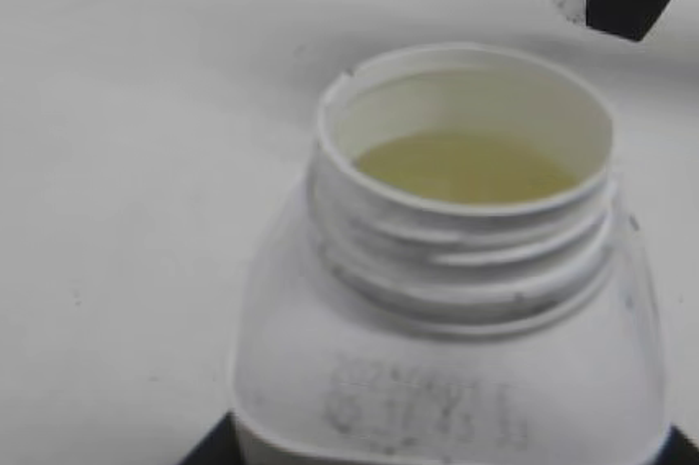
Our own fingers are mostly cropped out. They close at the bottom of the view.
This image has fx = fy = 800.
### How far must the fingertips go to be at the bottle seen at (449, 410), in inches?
around 1.4 inches

